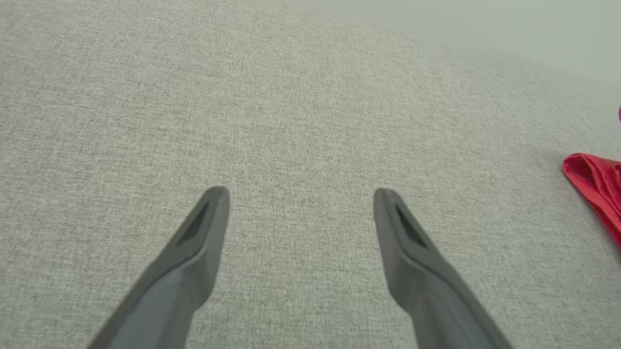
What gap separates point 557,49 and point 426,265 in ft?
3.441

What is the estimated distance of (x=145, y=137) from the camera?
18.2 centimetres

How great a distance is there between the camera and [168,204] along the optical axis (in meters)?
0.162

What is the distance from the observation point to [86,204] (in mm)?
150

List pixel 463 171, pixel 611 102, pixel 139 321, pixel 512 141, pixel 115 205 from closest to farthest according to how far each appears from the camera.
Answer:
pixel 139 321
pixel 115 205
pixel 463 171
pixel 512 141
pixel 611 102

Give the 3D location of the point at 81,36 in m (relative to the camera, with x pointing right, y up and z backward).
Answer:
(-0.149, 0.091, -0.224)

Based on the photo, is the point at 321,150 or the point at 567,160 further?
the point at 567,160

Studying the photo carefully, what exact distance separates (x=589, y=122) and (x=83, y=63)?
0.435 meters

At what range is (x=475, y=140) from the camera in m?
0.265

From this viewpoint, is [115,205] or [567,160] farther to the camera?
[567,160]

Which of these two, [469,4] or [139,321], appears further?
[469,4]

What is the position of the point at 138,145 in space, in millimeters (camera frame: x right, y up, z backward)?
(-87, 15, -177)

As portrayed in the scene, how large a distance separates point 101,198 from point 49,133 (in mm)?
48

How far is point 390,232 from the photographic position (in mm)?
89

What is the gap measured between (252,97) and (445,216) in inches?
5.34

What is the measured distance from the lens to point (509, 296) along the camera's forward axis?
185 mm

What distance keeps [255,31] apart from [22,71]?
166 millimetres

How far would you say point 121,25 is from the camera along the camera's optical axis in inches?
9.66

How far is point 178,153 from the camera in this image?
0.181 m

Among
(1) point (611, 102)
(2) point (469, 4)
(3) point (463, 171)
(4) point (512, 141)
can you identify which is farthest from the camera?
(2) point (469, 4)

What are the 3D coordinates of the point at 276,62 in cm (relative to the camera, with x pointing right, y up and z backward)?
(-2.5, 8.3, -26.5)

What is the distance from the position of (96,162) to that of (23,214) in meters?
0.037

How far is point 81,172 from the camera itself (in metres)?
0.159
